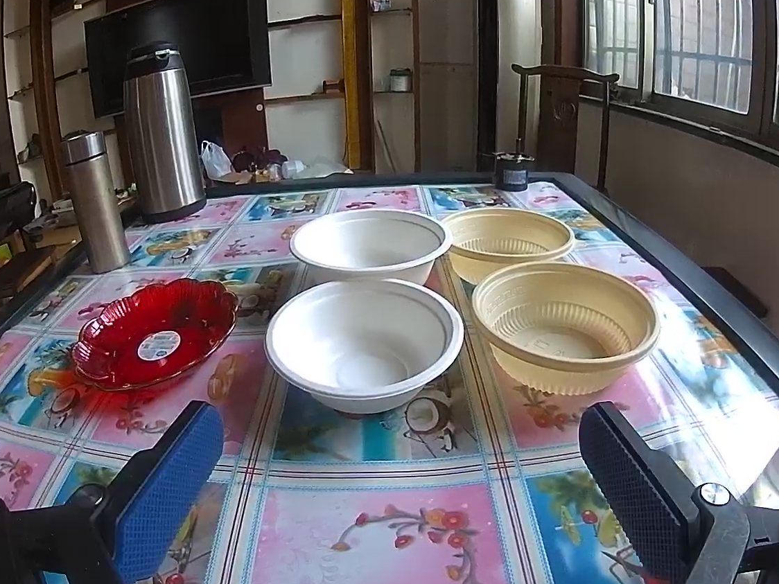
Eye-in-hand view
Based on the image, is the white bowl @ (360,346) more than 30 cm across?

no

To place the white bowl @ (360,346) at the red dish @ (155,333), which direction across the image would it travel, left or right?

left

